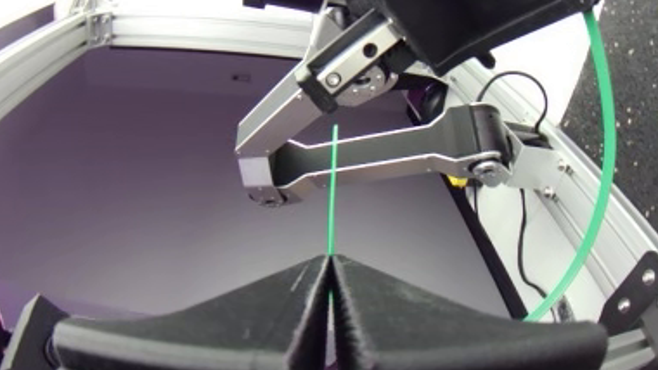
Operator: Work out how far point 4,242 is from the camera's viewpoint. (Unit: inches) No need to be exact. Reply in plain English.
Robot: Point 4,242 sits 51 in from the camera.
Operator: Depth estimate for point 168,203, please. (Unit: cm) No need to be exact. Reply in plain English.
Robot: Seen from the camera, point 168,203 lies at a depth of 179 cm.
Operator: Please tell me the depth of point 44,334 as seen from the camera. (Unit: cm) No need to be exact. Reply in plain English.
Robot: Looking through the camera, point 44,334 is about 13 cm away.
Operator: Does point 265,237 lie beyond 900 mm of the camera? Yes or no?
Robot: Yes
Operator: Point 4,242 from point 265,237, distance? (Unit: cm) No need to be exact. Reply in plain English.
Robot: Measured in 3D, the distance from point 4,242 to point 265,237 is 124 cm.
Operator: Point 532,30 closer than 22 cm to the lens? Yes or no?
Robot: Yes
